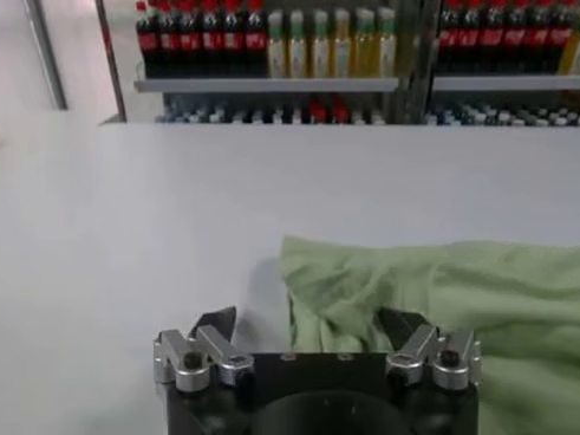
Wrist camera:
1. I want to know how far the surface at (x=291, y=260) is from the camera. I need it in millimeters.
284mm
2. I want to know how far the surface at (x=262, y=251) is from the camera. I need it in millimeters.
308mm
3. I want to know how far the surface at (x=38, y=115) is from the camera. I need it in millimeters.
630mm
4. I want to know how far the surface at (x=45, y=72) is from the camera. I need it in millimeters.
1814mm
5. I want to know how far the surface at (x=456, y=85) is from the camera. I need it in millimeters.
1258mm
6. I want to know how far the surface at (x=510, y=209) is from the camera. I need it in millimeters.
373mm
